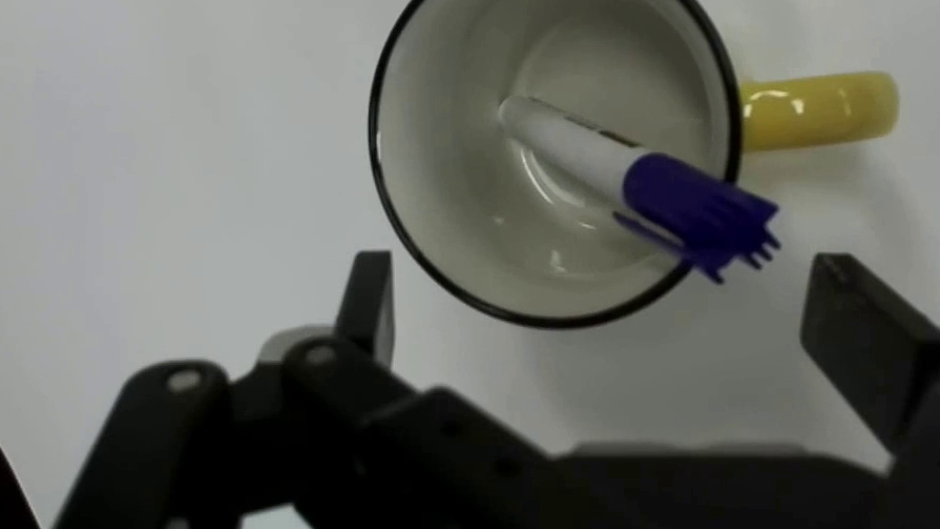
open gripper how much for the yellow cup at x=831, y=108 in mm?
16

